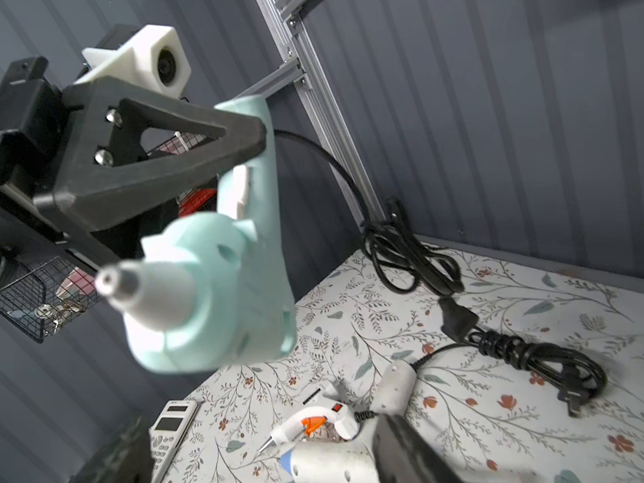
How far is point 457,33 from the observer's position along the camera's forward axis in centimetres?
46.6

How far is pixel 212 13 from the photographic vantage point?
22.90 inches

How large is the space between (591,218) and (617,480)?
289mm

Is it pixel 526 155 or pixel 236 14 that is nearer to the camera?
pixel 526 155

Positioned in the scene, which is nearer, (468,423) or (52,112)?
(52,112)

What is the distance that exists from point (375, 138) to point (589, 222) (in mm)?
358

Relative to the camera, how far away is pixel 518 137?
48.9 cm

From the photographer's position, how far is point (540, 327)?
43.9 cm

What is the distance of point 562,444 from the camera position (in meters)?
0.34

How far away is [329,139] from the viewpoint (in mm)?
733

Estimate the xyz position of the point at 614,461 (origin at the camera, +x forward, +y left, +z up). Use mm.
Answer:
(315, -233, -167)

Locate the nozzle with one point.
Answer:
(115, 279)

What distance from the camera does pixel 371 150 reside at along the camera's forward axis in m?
0.73

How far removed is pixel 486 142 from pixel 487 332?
0.26 metres

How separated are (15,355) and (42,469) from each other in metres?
0.21

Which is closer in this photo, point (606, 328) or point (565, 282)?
point (606, 328)

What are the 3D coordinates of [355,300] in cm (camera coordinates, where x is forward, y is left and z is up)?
(62.0, -5.4, -9.9)

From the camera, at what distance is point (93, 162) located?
0.380ft
